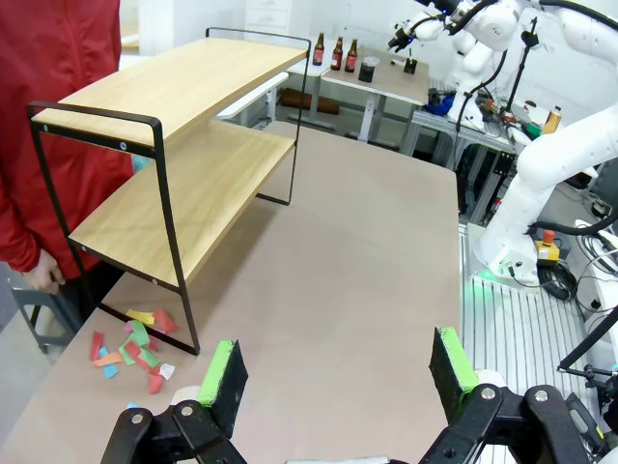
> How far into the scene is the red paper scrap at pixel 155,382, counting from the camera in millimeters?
433
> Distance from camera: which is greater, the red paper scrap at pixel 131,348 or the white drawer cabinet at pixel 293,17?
white drawer cabinet
